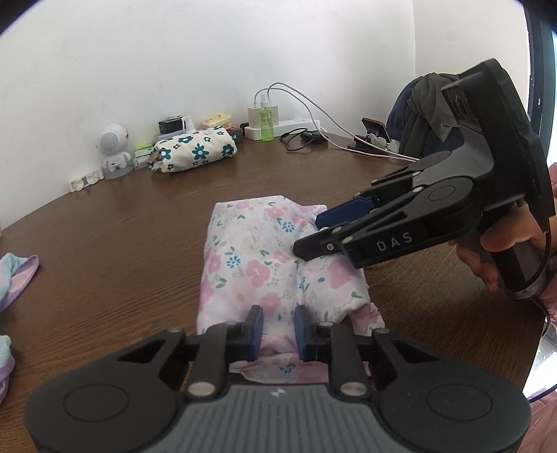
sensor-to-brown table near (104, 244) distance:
28.3 centimetres
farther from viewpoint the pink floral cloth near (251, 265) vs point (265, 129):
point (265, 129)
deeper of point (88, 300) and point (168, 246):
point (168, 246)
